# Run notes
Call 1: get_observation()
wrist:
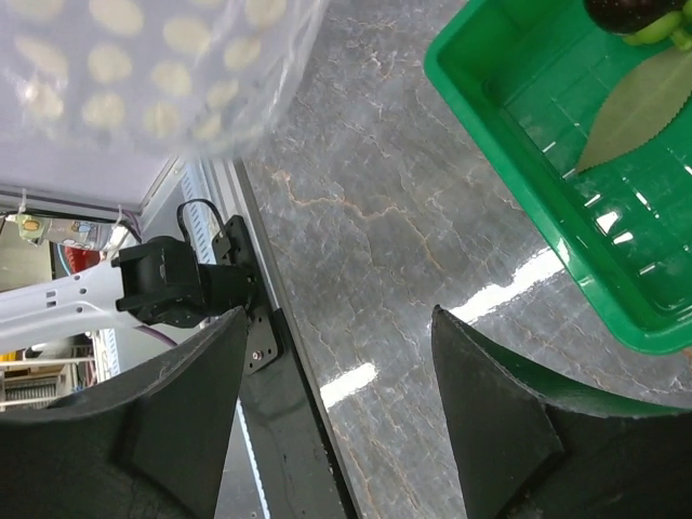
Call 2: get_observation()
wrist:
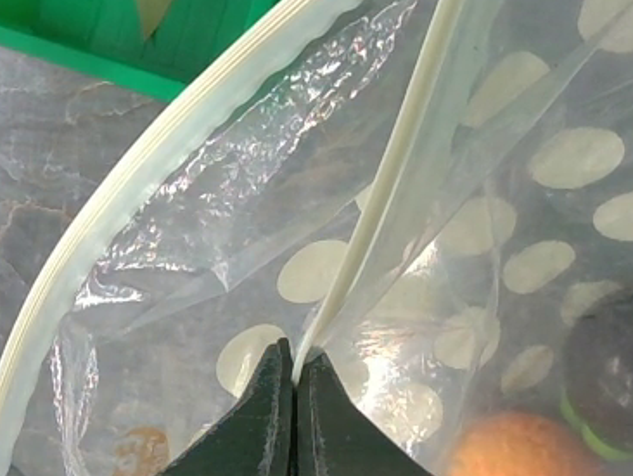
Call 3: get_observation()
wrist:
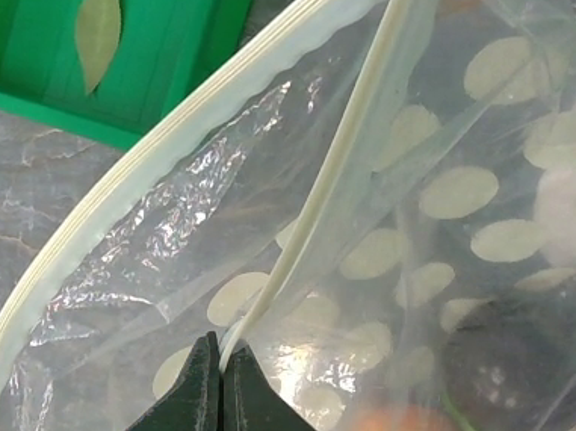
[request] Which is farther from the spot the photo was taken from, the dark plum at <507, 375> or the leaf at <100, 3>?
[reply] The farther one is the leaf.
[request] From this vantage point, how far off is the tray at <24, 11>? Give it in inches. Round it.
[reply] The depth is 19 in.
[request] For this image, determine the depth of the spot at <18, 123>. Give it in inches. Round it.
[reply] Looks like 18 in.
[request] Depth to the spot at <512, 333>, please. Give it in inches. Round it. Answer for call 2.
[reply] 11 in from the camera.
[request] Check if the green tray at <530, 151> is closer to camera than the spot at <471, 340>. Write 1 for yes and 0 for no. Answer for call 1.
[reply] 0
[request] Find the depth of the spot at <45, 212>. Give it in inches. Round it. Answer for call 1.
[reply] Estimated at 28 in.
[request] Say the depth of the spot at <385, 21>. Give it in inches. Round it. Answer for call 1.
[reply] 16 in or so.
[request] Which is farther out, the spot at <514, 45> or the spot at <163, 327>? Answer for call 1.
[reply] The spot at <163, 327> is the farther one.
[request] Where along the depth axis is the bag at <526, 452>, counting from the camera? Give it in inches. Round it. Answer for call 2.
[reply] Its depth is about 11 in.
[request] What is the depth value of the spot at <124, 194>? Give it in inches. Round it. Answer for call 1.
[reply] 30 in from the camera.
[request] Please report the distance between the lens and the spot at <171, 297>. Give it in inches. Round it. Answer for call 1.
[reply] Somewhere near 16 in.
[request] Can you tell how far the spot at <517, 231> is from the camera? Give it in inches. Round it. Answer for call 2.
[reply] Maybe 11 in.
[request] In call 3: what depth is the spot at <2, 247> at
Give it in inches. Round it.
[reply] I'd estimate 18 in.
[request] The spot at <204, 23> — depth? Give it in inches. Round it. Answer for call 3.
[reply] It's roughly 13 in from the lens.
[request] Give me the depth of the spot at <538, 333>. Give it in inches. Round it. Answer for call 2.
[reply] I'd estimate 12 in.
